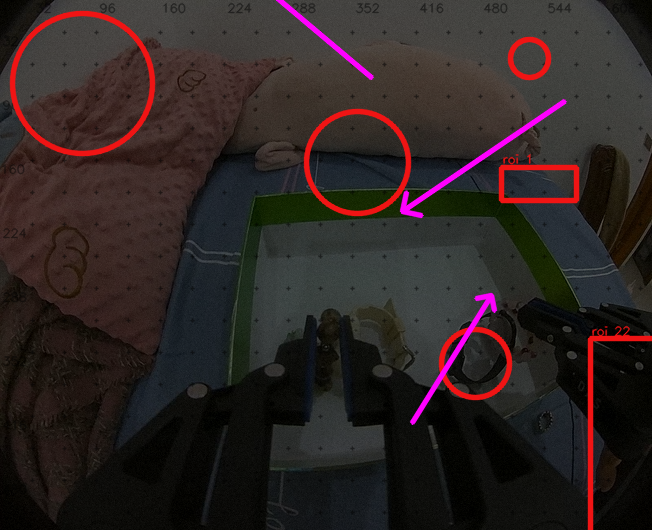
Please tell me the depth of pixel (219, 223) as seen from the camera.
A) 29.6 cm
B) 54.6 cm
A)
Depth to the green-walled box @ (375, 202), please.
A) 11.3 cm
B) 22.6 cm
B)
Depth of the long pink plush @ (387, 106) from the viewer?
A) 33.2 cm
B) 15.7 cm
A)
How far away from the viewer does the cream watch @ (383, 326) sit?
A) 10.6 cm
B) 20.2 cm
B)
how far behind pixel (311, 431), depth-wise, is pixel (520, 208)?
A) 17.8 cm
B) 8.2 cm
A)
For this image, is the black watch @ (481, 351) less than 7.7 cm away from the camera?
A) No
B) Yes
A)
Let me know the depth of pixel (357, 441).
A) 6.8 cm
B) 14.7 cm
B)
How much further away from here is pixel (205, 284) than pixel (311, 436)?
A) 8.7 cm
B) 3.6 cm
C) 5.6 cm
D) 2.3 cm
A)
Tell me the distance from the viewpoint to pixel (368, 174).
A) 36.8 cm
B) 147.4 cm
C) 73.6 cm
A)
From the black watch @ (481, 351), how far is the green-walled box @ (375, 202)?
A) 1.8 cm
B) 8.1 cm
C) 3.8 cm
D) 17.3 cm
D)
